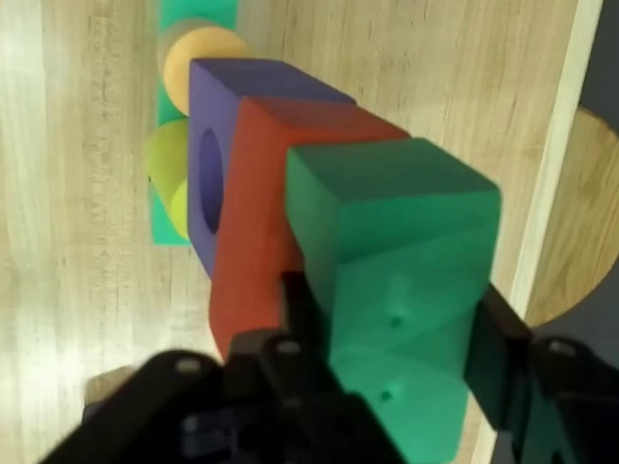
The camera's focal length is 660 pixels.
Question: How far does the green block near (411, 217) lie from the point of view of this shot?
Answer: That's 13.8 centimeters.

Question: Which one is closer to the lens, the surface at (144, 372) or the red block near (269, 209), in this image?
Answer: The surface at (144, 372).

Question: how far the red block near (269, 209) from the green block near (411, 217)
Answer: Roughly 4.7 centimeters in a straight line.

